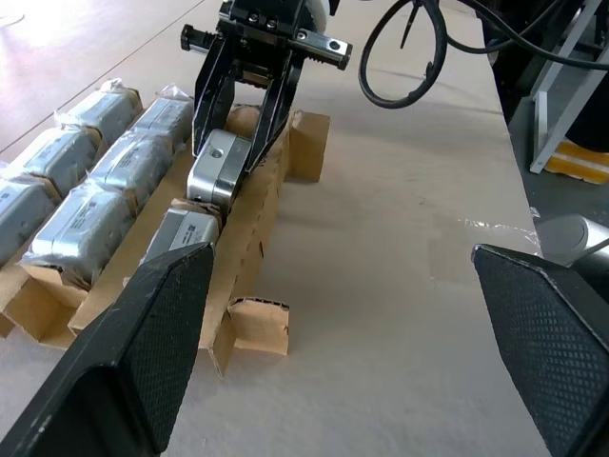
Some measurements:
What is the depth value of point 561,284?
7.0 centimeters
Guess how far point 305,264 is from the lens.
21.8 centimeters
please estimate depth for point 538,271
7.4 centimeters
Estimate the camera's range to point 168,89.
24.6 centimeters
